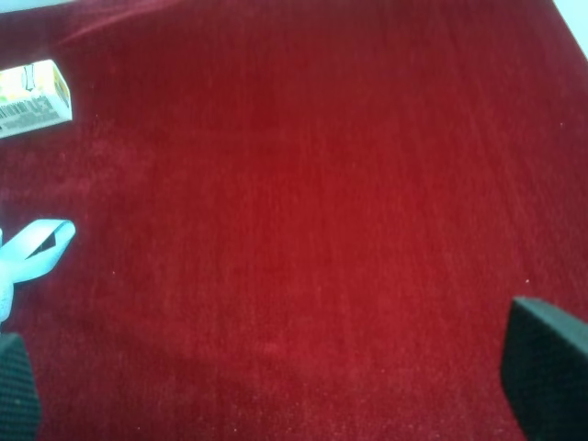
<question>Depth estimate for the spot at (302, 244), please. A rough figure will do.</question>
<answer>412 mm</answer>
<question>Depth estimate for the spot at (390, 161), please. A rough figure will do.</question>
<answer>446 mm</answer>
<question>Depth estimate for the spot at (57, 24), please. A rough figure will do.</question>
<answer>558 mm</answer>
